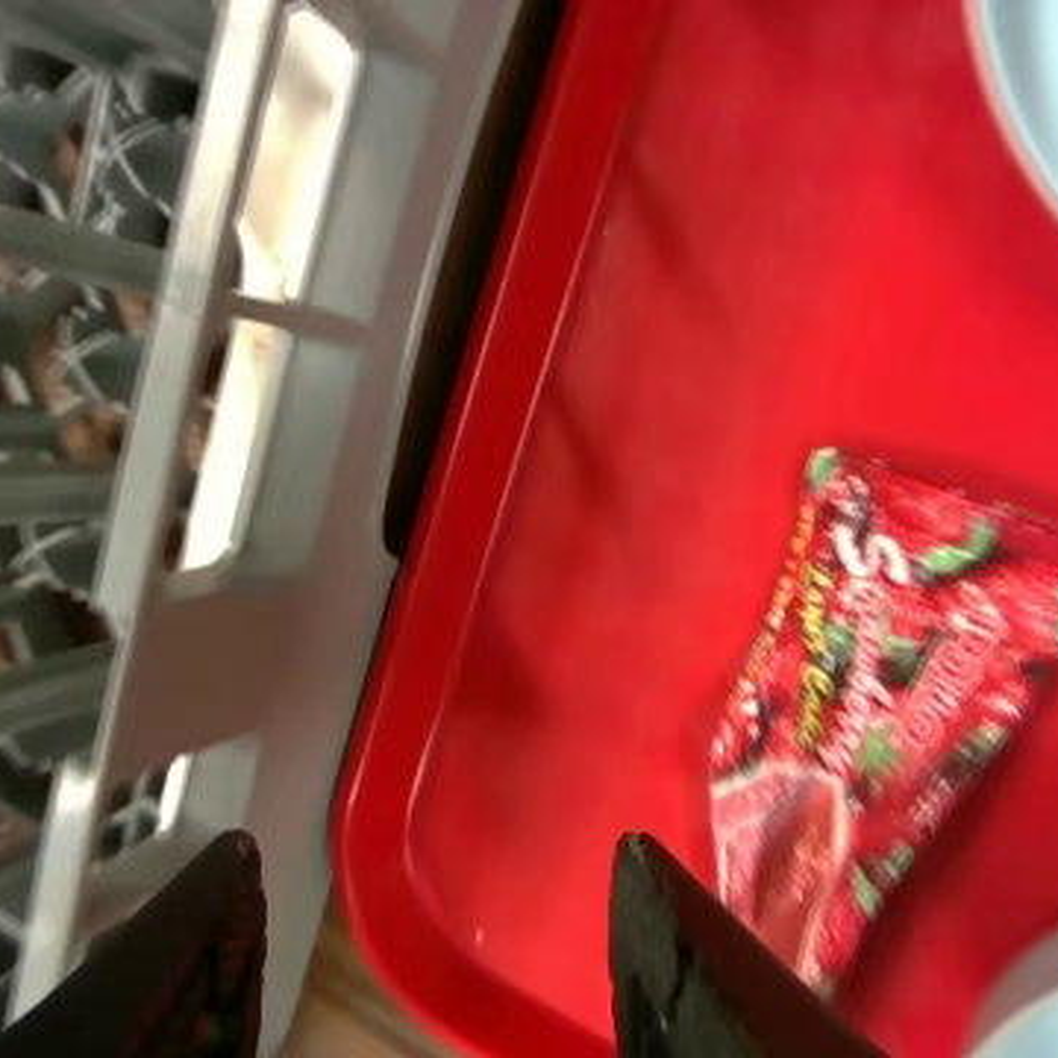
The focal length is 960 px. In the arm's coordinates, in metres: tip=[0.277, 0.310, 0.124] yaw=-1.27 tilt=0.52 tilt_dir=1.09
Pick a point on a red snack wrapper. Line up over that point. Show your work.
Red snack wrapper: at (936, 589)
Spot straight below the gripper: (657, 644)
Gap right in the image ~ 0.055 m
Gap up in the image ~ 0.016 m
Image right, in the arm's axes = (cos(yaw), sin(yaw)) = (cos(-1.27), sin(-1.27)) = (0.296, -0.955)
Image up, in the arm's axes = (-sin(yaw), cos(yaw)) = (0.955, 0.296)
Move = gap right * image right + gap up * image up = 0.055 * (0.296, -0.955) + 0.016 * (0.955, 0.296) = (0.032, -0.048) m
Target = tip + move = (0.277, 0.310) + (0.032, -0.048) = (0.309, 0.262) m
Distance to move = sqrt(0.032**2 + (-0.048)**2) = 0.058 m
Already lined up (within 0.02 m)? 0.058 >= 0.02, so no
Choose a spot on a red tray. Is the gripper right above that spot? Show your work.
Red tray: at (792, 280)
Spot straight below the gripper: (657, 644)
Gap right in the image ~ 0.027 m
Gap up in the image ~ 0.080 m
Image right, in the arm's axes = (cos(yaw), sin(yaw)) = (cos(-1.27), sin(-1.27)) = (0.296, -0.955)
Image up, in the arm's axes = (-sin(yaw), cos(yaw)) = (0.955, 0.296)
Move = gap right * image right + gap up * image up = 0.027 * (0.296, -0.955) + 0.080 * (0.955, 0.296) = (0.084, -0.002) m
Target = tip + move = (0.277, 0.310) + (0.084, -0.002) = (0.361, 0.308) m
Distance to move = sqrt(0.084**2 + (-0.002)**2) = 0.084 m
Lined up (within 0.02 m)? 0.084 >= 0.02, so no
